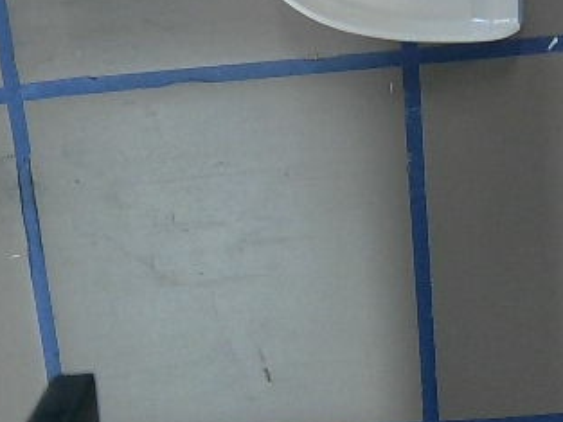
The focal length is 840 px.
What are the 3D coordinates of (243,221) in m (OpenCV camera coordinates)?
(-0.023, 0.006, 0.517)

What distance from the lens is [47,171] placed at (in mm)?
516

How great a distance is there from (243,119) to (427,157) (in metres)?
0.112

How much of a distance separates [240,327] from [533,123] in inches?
8.62

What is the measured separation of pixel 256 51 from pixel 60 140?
0.431 ft

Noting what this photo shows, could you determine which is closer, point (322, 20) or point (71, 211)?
point (322, 20)

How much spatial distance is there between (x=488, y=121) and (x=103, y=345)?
0.278 meters

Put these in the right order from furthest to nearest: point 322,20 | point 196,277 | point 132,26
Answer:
point 196,277
point 132,26
point 322,20

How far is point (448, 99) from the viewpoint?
0.493 m

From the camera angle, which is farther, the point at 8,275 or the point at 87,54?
the point at 8,275

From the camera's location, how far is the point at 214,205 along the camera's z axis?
516 mm

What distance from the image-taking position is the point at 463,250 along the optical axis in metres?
0.514

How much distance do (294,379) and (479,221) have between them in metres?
0.154

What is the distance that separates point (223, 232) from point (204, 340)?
72mm

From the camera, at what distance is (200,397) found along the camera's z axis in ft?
1.794

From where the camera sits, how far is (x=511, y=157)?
499 millimetres

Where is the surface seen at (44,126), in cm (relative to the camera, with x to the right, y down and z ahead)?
(-14.4, -5.1, 51.0)

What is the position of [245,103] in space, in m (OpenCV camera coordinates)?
(-0.021, -0.064, 0.500)

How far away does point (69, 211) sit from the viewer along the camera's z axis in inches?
20.54

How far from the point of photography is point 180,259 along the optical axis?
1.724 feet

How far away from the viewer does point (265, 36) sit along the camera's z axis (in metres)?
0.490

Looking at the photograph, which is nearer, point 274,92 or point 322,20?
point 322,20

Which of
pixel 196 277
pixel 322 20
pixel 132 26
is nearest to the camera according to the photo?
pixel 322 20
